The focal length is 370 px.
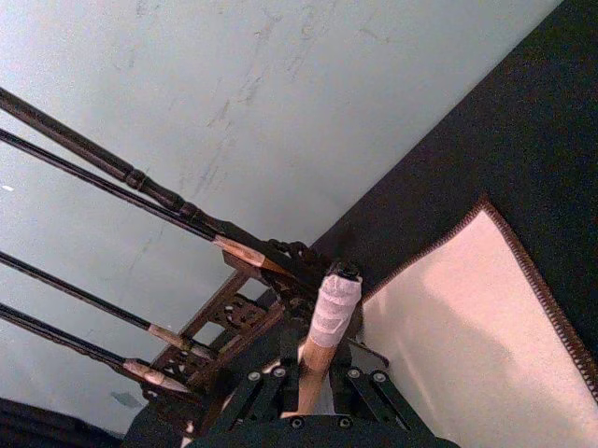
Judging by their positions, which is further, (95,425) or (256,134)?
(95,425)

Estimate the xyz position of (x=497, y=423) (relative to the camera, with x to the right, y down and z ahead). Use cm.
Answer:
(9.4, 9.3, 17.0)

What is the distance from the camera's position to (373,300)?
30.0 centimetres

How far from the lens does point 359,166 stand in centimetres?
40.8

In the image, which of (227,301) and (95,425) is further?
(95,425)

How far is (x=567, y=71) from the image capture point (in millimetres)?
250

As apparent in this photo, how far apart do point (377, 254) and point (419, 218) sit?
0.171 ft

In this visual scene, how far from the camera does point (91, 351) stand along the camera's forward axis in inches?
14.59

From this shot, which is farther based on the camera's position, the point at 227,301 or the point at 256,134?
the point at 256,134

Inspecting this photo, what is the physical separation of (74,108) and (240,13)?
21.2cm

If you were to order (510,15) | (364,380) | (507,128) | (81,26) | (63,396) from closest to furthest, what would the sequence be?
(364,380)
(507,128)
(510,15)
(81,26)
(63,396)

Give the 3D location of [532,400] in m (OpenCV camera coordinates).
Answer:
(0.105, 0.079, 0.163)

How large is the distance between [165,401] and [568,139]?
0.443m

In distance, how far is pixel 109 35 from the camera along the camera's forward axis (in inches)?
13.50

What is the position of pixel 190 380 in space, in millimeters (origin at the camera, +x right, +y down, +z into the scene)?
(-118, 173, 405)

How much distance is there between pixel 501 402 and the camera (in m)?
0.174

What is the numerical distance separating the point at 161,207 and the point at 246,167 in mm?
185

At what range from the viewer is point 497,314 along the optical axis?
0.653 feet

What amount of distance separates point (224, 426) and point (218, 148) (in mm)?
338

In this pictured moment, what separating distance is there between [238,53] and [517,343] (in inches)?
12.59

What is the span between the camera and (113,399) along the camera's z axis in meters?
0.836

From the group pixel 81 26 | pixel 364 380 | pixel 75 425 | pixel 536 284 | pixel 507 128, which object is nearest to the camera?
pixel 364 380

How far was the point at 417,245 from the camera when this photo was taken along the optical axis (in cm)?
29.5
